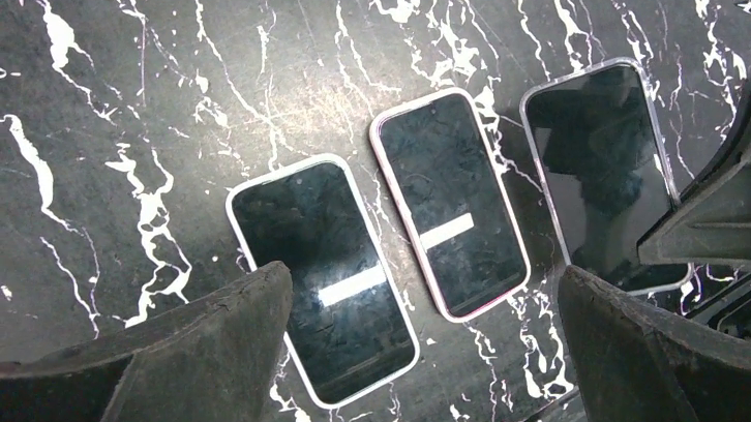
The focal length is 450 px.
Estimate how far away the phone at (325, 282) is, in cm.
28.4
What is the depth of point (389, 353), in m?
0.29
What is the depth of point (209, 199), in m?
0.26
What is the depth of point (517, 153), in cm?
33.3
